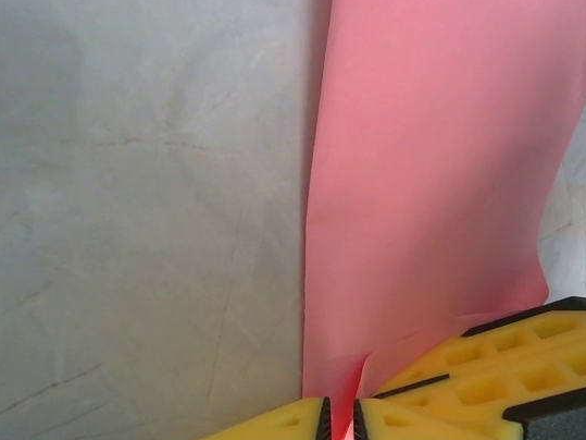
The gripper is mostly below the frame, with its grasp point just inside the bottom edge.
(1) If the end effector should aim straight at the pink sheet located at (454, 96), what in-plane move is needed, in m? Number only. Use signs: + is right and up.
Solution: [0.026, 0.063]
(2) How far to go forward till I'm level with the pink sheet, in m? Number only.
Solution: 0.035
